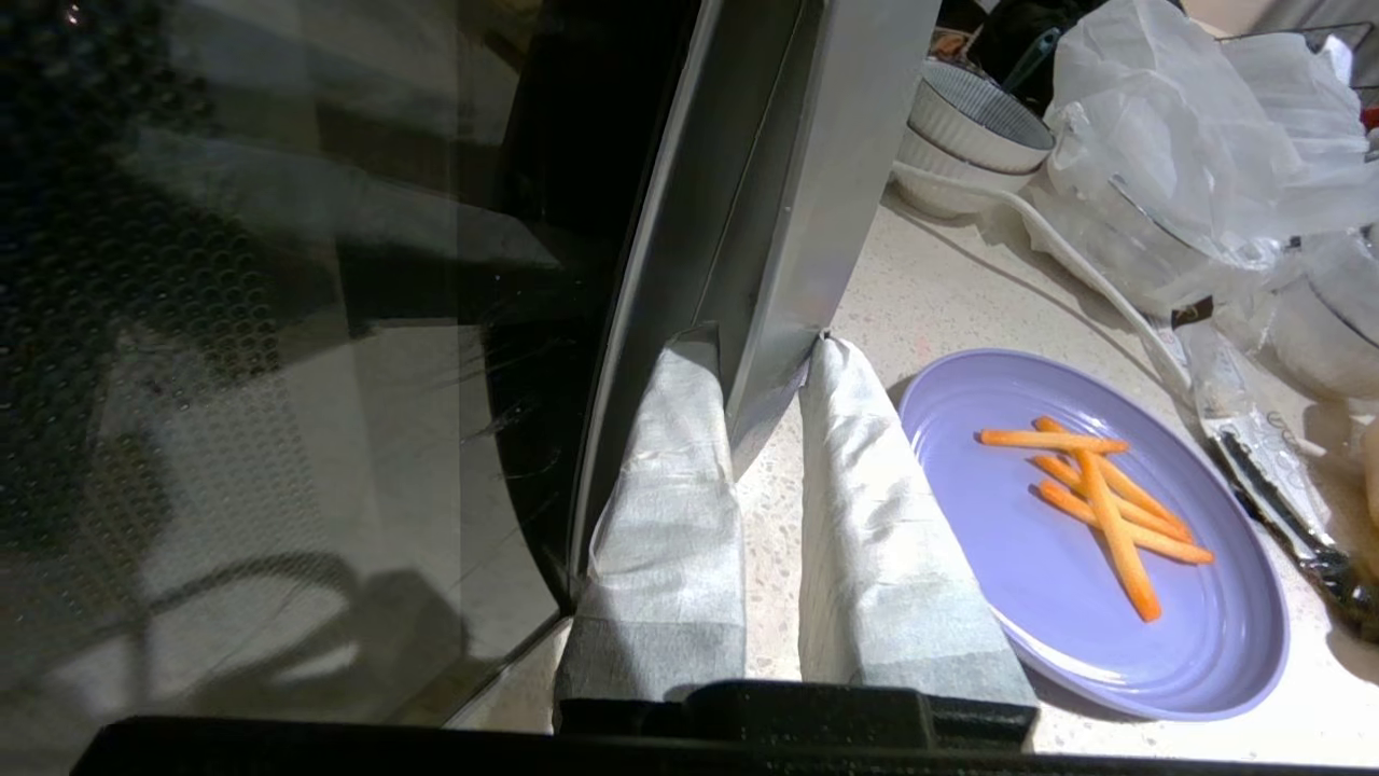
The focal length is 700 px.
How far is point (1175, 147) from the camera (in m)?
0.42
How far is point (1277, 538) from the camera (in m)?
0.38
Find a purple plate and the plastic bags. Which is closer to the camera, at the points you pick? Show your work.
Purple plate: pixel (1089, 603), depth ≈ 30.8 cm
Plastic bags: pixel (1186, 161), depth ≈ 41.7 cm
Depths: 30.8 < 41.7
Answer: purple plate
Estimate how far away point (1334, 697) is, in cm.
32.2
